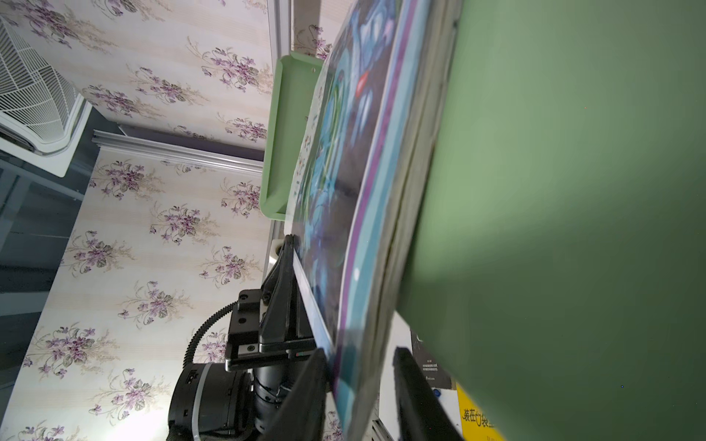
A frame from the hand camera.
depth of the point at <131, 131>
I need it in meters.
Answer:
0.818
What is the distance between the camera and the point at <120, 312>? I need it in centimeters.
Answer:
69.6
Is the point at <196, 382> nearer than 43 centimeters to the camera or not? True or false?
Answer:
True
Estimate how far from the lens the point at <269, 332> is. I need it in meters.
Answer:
0.200
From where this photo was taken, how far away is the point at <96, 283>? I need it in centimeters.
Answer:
69.6
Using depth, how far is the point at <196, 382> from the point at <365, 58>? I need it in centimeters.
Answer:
31.0
